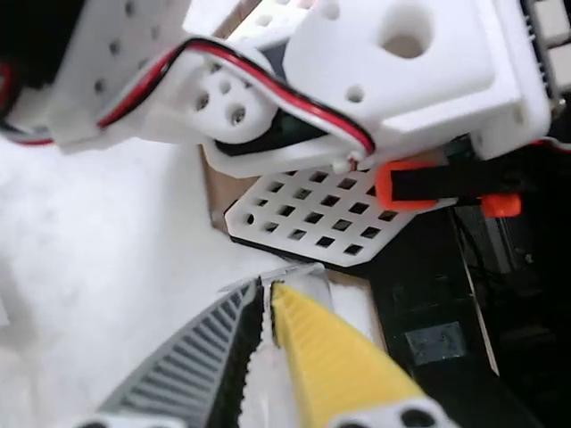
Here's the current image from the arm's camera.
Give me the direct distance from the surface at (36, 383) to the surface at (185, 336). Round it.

5 in

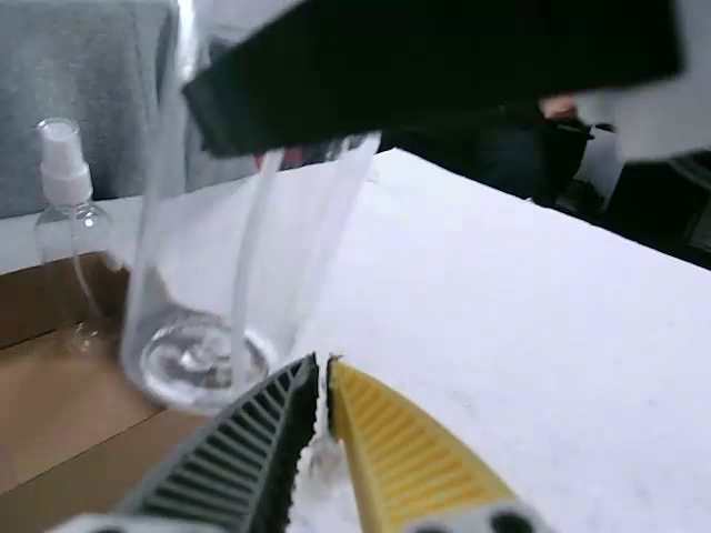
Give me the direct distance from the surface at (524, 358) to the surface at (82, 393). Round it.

12 in

